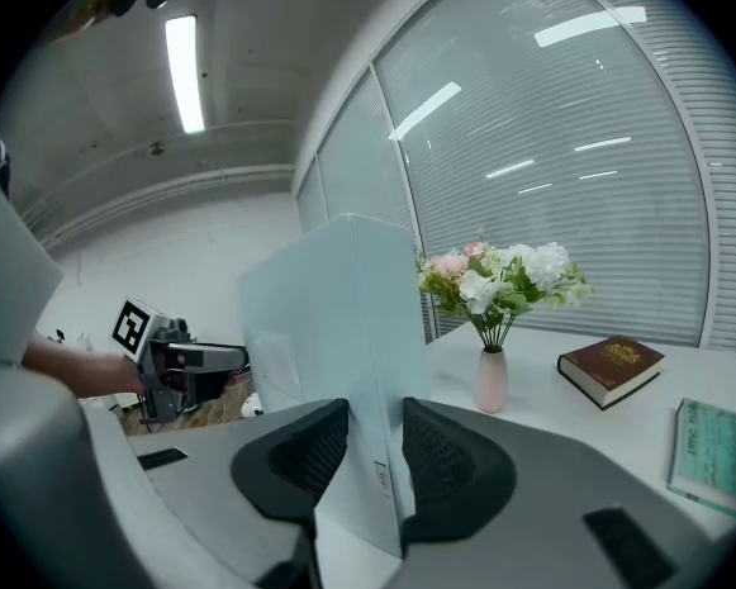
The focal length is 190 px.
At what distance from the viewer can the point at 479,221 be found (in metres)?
0.674

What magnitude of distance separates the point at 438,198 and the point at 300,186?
7.356 ft

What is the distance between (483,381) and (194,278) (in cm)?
337.0

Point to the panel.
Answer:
(333, 322)

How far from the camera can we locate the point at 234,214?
8.094 feet

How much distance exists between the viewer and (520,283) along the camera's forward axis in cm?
19.5

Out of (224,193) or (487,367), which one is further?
(224,193)

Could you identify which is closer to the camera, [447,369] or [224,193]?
[447,369]

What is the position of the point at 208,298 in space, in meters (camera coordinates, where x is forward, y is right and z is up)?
(2.338, -2.308, -0.032)

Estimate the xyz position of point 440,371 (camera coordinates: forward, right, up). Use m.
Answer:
(0.481, 0.196, -0.210)

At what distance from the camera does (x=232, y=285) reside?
2.481 metres

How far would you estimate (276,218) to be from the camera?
2.712m

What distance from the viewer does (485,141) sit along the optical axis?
54.3 centimetres

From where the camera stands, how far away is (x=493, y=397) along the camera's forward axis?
285 millimetres

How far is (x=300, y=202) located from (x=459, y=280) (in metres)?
2.847

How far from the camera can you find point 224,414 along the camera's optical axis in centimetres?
155.0

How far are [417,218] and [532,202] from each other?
53.6 centimetres

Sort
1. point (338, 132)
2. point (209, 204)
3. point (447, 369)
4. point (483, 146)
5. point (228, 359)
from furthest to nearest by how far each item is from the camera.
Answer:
1. point (209, 204)
2. point (338, 132)
3. point (483, 146)
4. point (447, 369)
5. point (228, 359)
